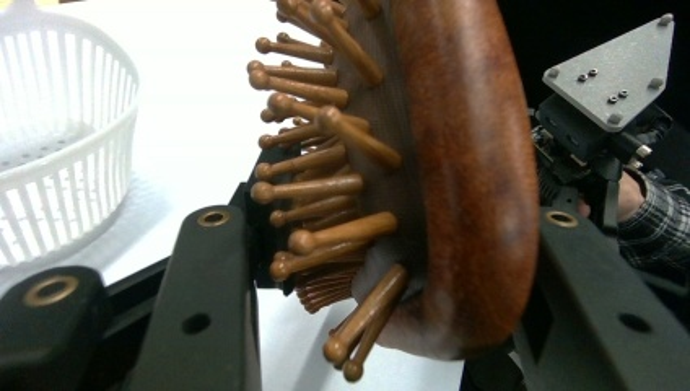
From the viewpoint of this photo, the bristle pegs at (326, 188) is 84mm away.
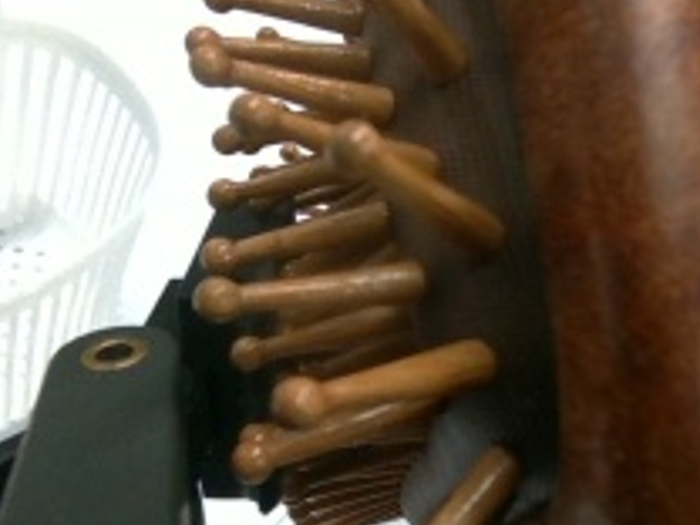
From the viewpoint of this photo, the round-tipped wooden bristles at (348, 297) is 85mm away.
